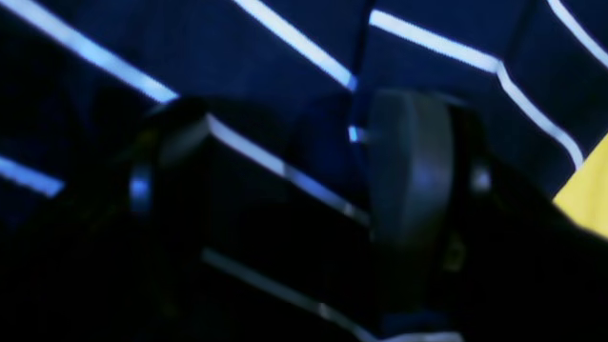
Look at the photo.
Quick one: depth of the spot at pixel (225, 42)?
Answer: The depth is 119 millimetres.
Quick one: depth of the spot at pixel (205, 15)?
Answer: The depth is 115 millimetres.
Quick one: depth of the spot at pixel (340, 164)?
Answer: The depth is 134 millimetres.
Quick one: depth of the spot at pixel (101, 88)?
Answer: The depth is 111 millimetres.
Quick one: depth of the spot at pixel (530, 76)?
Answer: The depth is 155 millimetres.
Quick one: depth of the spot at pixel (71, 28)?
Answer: The depth is 104 millimetres.
